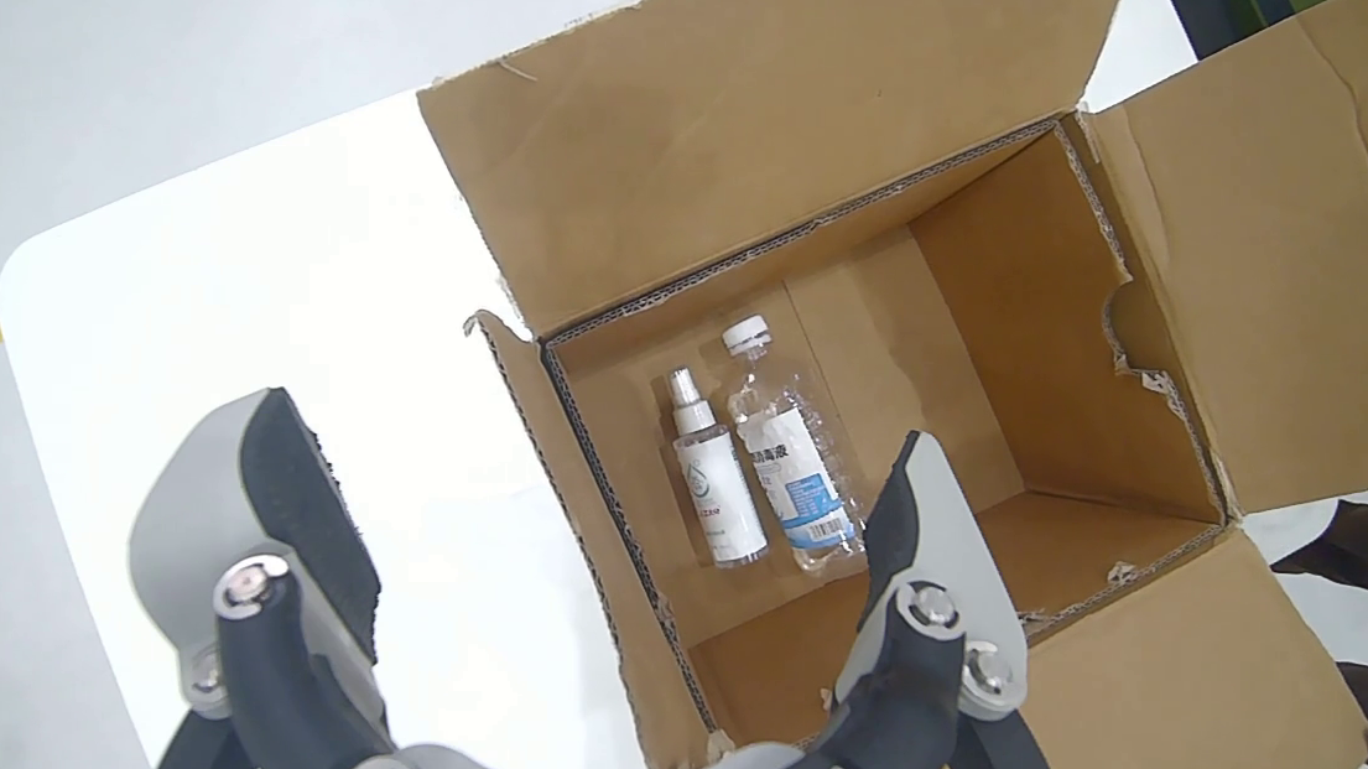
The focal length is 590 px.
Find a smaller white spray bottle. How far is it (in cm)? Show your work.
Pixel: (717, 481)
Edges: (677, 369), (743, 561)
Size in the image = √((743 - 677)² + (561 - 369)²) = 203 px
Real size ≈ 13.8 cm
Distance = focal length · real size / size in the image = 590 · 13.8 / 203 = 40.1 cm
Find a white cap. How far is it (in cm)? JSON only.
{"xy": [745, 333], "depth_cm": 39.8}
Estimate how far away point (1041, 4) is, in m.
0.23
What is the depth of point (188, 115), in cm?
105.3
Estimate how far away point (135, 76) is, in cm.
105.1
